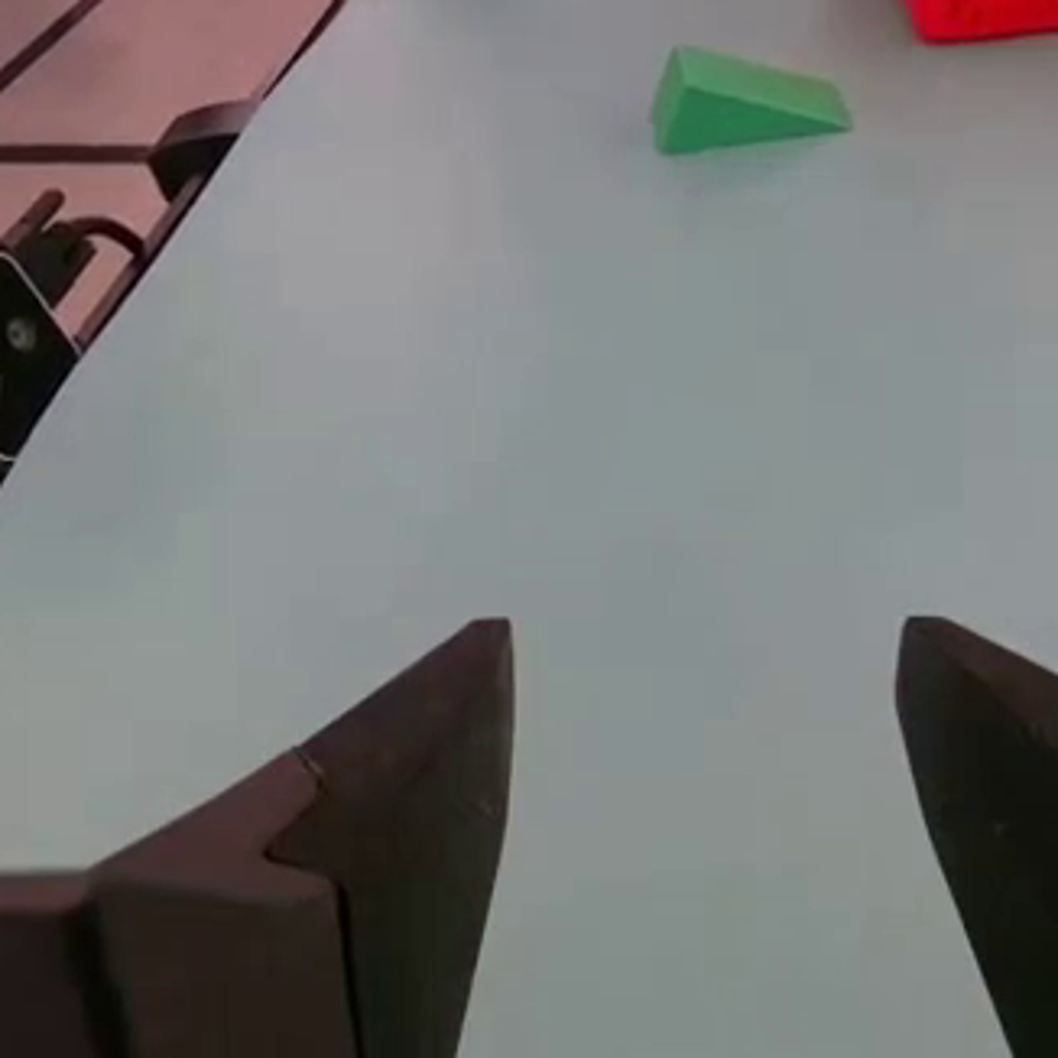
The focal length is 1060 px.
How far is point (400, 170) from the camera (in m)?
0.356
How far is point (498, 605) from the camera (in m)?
0.233
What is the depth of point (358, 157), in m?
0.366
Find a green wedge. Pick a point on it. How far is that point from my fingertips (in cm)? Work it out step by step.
Where the fingertips would meet: pixel (709, 657), depth: about 10.9 cm
Green wedge: pixel (748, 102), depth: about 33.7 cm
Ahead = object depth - fingertip depth = 33.7 - 10.9 = 22.8 cm
Right of the fingertips: about 3.5 cm
Down from the fingertips: about -13.9 cm
Distance = sqrt(ahead^2 + right^2 + down^2) = sqrt(22.8^2 + 3.5^2 + (-13.9)^2) = 26.9 cm
